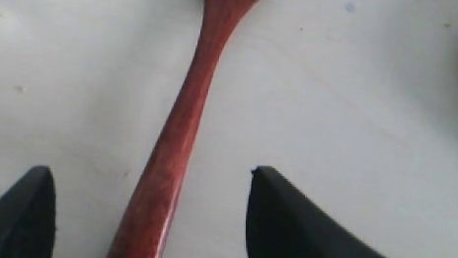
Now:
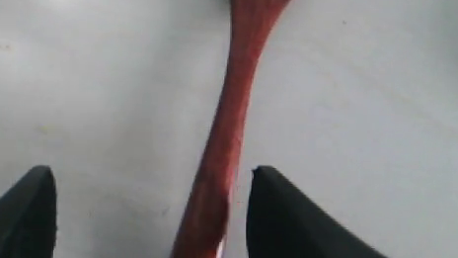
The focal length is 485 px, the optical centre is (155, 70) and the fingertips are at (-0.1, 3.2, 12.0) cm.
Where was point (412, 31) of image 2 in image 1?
[358, 43]
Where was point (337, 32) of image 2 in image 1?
[294, 35]
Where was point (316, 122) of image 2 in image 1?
[268, 108]
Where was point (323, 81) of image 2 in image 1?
[277, 75]
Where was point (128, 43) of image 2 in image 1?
[111, 25]
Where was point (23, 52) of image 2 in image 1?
[13, 21]
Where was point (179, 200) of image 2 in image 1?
[137, 166]
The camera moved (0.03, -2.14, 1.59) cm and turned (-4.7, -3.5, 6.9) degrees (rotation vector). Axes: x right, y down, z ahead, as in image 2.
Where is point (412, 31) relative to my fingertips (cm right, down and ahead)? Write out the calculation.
In image 1: (358, 43)
Lens distortion: small
Without the rotation = (358, 43) rotated by (4.7, 3.5, -6.9) degrees = (389, -25)
Parallax in y = -25 - 31 = -56 px
Pixels from centre = -25 - 70 = -95 px
Depth = (focal length * move down - pixels from centre * move ahead) / parallax = (485 * (-2.14) - (-95) * 1.59) / (-56) = (-1037.9 - (-151.05)) / (-56) = -886.85 / (-56) = 15.8 cm
Right of the camera = (x - centre x) * depth / focal length = (412 - 155) * 15.8 / 485 = 8.4 cm
Down from the camera = (y - centre y) * depth / focal length = (31 - 70) * 15.8 / 485 = -1.3 cm
From the fingertips = (right, down, depth) - fingertips = (8.4, -1.3, 15.8) - (-0.1, 3.2, 12.0) = (8.5, -4.5, 3.8) cm
Between the fingers? no
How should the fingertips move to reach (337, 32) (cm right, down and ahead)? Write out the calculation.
In image 1: (294, 35)
Lens distortion: small
Without the rotation = (294, 35) rotated by (4.7, 3.5, -6.9) degrees = (320, -25)
Parallax in y = -25 - 32 = -57 px
Pixels from centre = -25 - 70 = -95 px
Depth = (focal length * move down - pixels from centre * move ahead) / parallax = (485 * (-2.14) - (-95) * 1.59) / (-57) = (-1037.9 - (-151.05)) / (-57) = -886.85 / (-57) = 15.6 cm
Right of the camera = (x - centre x) * depth / focal length = (337 - 155) * 15.6 / 485 = 5.9 cm
Down from the camera = (y - centre y) * depth / focal length = (32 - 70) * 15.6 / 485 = -1.2 cm
From the fingertips = (right, down, depth) - fingertips = (5.9, -1.2, 15.6) - (-0.1, 3.2, 12.0) = (6.0, -4.4, 3.6) cm
Between the fingers? no
